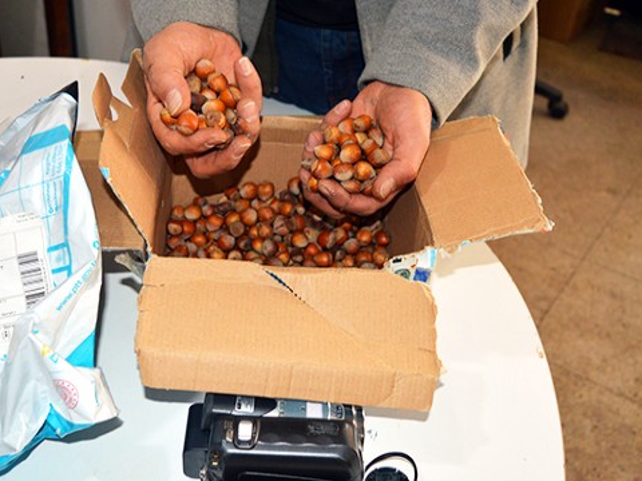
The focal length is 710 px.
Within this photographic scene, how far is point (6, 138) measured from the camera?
0.80 m

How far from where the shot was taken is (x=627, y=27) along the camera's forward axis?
3.22 m

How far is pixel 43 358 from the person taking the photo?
65 centimetres

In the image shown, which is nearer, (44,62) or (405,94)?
(405,94)

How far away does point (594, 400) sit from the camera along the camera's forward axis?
177cm

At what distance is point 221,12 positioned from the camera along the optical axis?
39.6 inches

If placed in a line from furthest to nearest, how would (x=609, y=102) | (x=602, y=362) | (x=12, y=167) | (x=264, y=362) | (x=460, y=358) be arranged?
(x=609, y=102) → (x=602, y=362) → (x=460, y=358) → (x=12, y=167) → (x=264, y=362)

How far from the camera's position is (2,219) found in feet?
2.36

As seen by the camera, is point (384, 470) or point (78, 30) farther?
point (78, 30)

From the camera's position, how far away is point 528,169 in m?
2.45

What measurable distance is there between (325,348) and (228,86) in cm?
45

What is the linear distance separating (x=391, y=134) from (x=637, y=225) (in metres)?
1.61

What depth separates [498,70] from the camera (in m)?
1.09

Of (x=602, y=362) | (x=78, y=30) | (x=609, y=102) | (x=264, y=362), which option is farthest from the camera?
(x=609, y=102)

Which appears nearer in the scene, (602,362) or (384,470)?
(384,470)

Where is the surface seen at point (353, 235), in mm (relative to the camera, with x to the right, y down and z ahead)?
(47, -7, 1036)

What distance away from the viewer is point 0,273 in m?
0.69

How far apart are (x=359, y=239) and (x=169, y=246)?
271 millimetres

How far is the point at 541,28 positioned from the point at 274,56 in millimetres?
2208

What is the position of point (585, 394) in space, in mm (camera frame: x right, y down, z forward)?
(642, 376, 1780)

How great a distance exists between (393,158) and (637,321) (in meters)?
1.36

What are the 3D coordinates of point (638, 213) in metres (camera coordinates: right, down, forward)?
(1.00, -0.09, 2.32)

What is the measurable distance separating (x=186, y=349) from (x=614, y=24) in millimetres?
3143
